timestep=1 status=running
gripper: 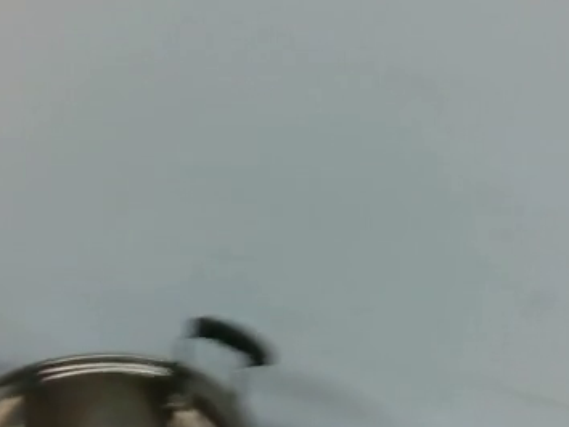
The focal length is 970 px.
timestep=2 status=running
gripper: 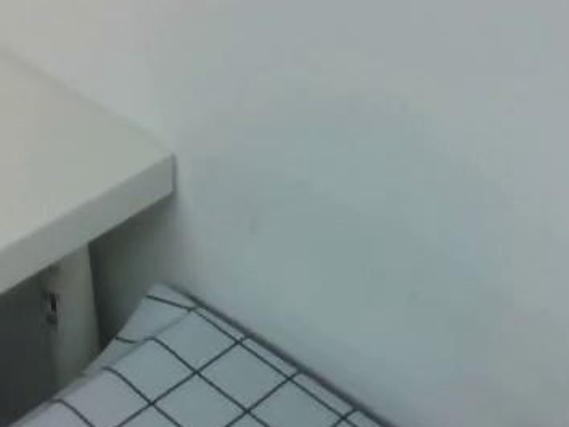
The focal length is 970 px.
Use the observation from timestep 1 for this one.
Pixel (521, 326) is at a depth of 74.7 centimeters.
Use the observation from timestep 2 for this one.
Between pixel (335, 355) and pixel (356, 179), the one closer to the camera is pixel (356, 179).
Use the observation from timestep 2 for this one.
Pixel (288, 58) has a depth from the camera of 56.2 centimeters.
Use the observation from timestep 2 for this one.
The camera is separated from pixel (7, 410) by 92.6 centimeters.
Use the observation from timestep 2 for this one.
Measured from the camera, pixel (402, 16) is 49.5 centimeters away.
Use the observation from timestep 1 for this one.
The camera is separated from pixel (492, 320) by 75.6 centimeters.
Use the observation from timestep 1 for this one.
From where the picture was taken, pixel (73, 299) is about 95.5 centimeters away.
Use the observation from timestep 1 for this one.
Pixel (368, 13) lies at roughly 69.9 centimeters from the camera.
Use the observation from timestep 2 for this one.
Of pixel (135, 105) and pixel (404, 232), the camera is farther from pixel (135, 105).
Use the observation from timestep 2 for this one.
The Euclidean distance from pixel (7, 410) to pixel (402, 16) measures 61.0 centimeters.
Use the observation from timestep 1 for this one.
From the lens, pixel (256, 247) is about 82.8 centimeters away.
